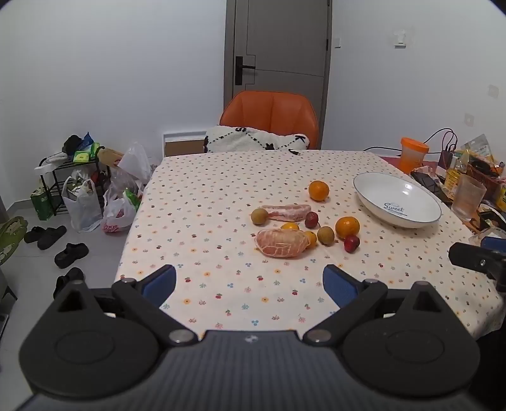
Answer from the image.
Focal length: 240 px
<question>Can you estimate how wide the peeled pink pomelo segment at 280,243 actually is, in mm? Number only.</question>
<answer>37</answer>
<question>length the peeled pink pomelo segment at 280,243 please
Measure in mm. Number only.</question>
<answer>71</answer>
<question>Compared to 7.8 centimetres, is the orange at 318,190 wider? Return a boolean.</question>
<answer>False</answer>
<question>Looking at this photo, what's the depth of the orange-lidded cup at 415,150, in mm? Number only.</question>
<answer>581</answer>
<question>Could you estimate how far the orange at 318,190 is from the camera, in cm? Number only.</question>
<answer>43</answer>
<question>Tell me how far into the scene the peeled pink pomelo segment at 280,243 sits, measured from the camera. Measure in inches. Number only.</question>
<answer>12</answer>
